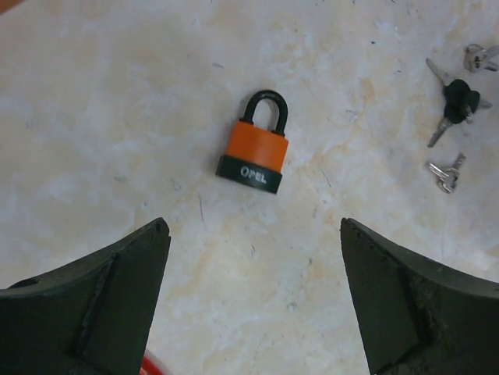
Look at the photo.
1. Along the approach axis only, how far from the fingertips to the orange padlock seen at column 253, row 156?
2.8in.
